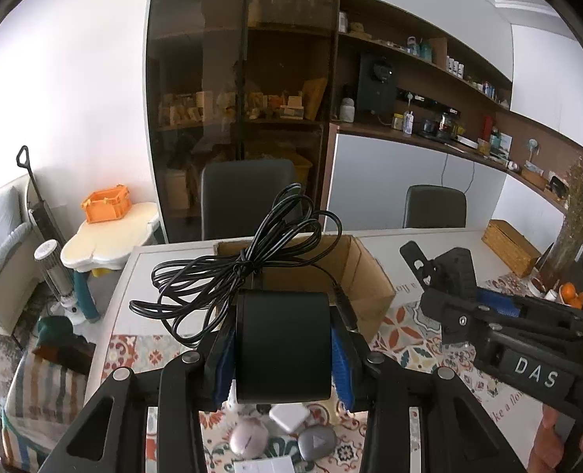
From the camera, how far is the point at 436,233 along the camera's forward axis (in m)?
0.751

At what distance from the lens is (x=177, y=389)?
0.055 metres

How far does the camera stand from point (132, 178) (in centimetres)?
125.3

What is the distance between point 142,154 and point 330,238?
4.451 ft

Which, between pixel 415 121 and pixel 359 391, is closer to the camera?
pixel 359 391

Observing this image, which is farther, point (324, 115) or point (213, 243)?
point (324, 115)

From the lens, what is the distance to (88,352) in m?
0.314

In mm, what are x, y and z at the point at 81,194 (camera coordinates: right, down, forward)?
(-1436, -318, 1176)

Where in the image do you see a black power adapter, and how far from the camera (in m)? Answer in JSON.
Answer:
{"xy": [283, 347], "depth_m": 0.092}

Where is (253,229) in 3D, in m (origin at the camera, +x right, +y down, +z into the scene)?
(-0.145, -0.029, 0.922)

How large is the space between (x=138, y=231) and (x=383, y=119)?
60.90 inches

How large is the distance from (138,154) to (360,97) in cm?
136.0

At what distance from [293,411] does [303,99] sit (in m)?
1.251

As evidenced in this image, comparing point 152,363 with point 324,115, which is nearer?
point 152,363

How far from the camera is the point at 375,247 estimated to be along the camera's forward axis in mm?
648

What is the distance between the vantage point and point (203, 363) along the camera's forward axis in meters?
0.072

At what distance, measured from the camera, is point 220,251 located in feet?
1.178

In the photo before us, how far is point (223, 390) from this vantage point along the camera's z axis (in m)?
0.068
